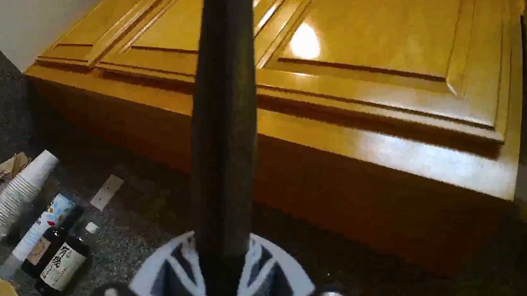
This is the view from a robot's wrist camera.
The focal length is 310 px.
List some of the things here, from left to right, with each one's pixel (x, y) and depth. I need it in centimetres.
white cup: [35, 173]; 88.2 cm
dark glass bottle: [42, 251]; 76.4 cm

